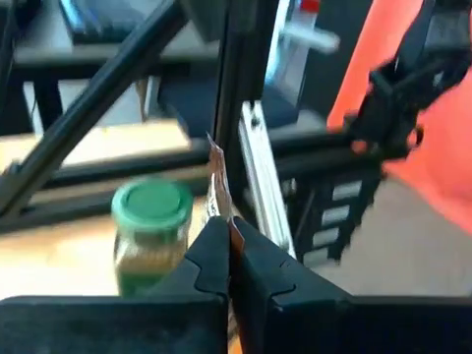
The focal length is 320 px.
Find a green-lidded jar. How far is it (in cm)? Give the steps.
Location: (150, 234)
Opposite edges: (116, 237), (188, 232)
Apparent size = sqrt((188 - 116)^2 + (237 - 232)^2) = 72 px
Actual size ≈ 4.0 cm
Distance = focal length * actual size / apparent size = 320 * 4.0 / 72 = 17.8 cm
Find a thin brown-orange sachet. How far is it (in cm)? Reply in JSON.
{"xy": [218, 197], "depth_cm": 11.4}
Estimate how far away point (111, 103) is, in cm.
25.6
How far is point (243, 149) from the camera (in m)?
0.310
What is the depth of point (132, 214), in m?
0.170
